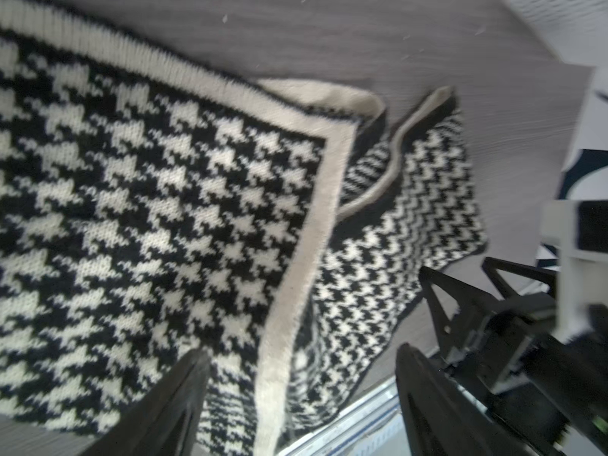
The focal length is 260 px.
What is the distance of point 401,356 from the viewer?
9.5 cm

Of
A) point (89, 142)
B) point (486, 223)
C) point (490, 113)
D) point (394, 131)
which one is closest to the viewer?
point (89, 142)

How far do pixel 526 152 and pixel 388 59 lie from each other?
0.31 metres

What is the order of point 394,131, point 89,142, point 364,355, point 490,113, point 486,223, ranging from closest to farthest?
1. point 89,142
2. point 394,131
3. point 364,355
4. point 490,113
5. point 486,223

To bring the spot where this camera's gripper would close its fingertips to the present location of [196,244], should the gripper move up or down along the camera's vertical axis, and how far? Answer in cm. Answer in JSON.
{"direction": "up", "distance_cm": 3.9}

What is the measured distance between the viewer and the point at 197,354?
0.297 feet

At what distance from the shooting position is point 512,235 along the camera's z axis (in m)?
0.44

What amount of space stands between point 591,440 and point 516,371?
0.04 meters

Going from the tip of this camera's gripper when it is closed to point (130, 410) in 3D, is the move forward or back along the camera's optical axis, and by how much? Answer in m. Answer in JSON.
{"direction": "back", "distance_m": 0.032}

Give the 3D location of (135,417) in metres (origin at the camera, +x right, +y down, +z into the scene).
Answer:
(-0.041, 0.043, 0.062)

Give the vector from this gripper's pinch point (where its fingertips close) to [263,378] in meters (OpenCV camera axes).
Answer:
(-0.018, 0.025, 0.037)

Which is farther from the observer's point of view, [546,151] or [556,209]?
[546,151]

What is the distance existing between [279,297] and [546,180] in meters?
0.54

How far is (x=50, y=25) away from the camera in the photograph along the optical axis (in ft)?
0.35

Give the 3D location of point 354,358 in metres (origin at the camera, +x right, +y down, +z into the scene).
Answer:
(0.049, 0.118, 0.253)

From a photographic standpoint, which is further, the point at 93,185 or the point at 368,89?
the point at 368,89

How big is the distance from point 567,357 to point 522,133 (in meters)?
0.30

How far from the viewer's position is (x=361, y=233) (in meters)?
0.21

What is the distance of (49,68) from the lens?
0.11 m

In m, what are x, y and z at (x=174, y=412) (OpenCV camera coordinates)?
(-0.037, 0.050, 0.074)

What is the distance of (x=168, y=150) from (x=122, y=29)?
0.06 meters

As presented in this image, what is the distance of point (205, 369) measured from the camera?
0.324ft

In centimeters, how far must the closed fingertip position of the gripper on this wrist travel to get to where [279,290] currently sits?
5.1

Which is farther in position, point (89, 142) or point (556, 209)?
point (556, 209)

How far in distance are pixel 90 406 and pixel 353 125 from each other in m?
0.23

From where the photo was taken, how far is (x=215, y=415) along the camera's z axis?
0.17m

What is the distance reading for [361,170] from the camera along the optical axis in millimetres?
204
